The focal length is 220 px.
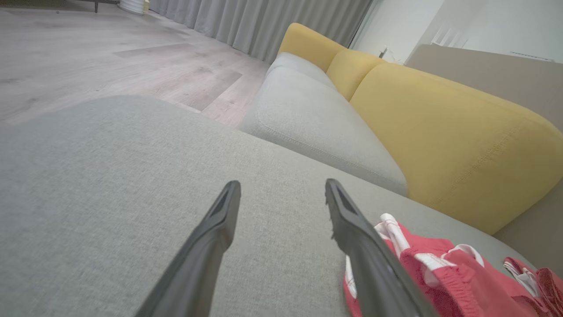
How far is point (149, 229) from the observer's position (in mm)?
182

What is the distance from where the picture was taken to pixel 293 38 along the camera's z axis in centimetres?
251.8

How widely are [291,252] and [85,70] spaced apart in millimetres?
1425

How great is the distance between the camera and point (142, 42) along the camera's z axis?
1.741 meters

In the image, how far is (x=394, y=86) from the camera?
1.059m

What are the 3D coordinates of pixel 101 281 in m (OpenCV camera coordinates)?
(-0.124, 0.078, 0.142)

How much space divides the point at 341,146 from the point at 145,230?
55.3 cm

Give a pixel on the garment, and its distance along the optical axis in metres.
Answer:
(440, 273), 0.181 metres

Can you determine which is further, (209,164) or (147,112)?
(147,112)

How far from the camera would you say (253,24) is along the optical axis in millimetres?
3152

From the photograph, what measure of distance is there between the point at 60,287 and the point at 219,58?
104.03 inches

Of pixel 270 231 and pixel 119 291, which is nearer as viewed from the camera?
pixel 119 291

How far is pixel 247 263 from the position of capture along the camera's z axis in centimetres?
19.2

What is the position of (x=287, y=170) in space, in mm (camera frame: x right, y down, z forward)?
(10, 4, 349)

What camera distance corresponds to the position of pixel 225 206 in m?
0.089

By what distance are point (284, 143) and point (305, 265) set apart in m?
0.398

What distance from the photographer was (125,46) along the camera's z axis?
150.7 cm

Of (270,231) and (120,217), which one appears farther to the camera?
(270,231)
